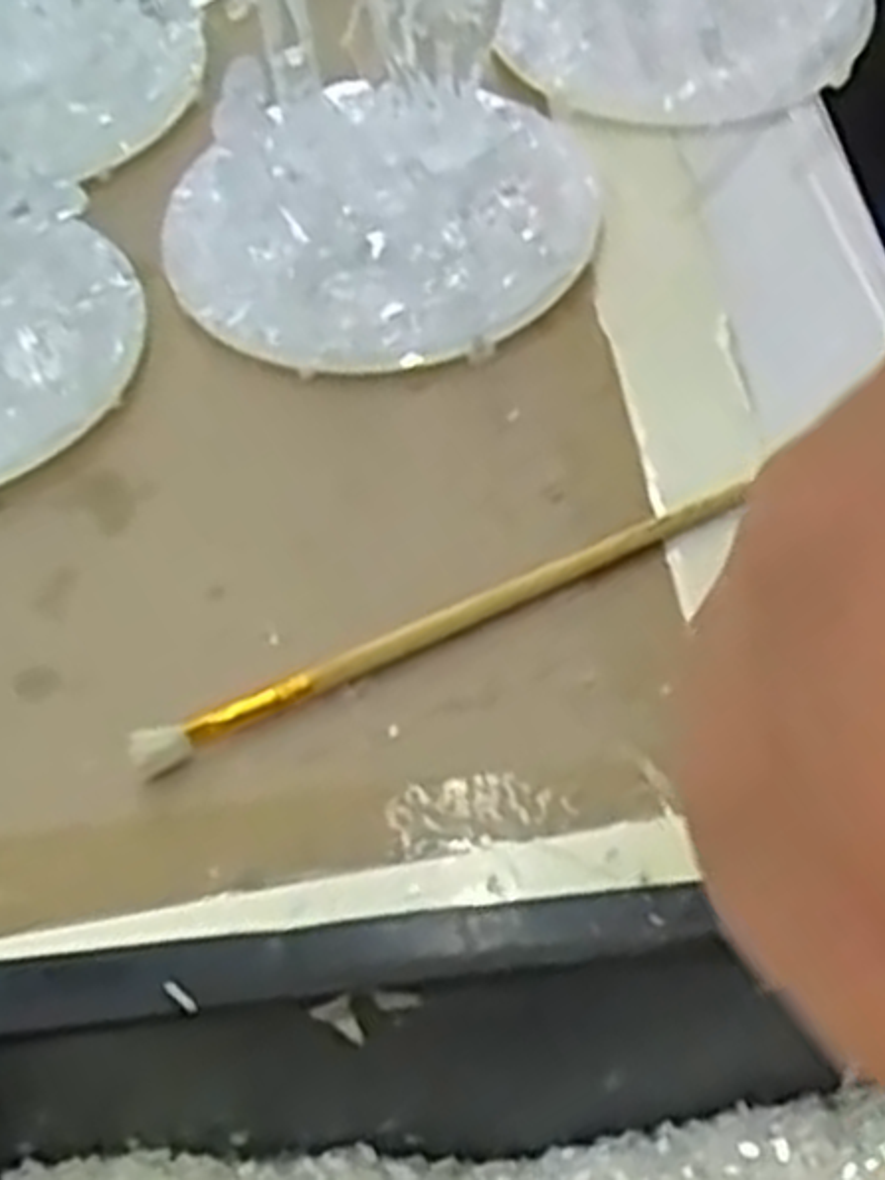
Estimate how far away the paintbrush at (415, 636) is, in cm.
38.6
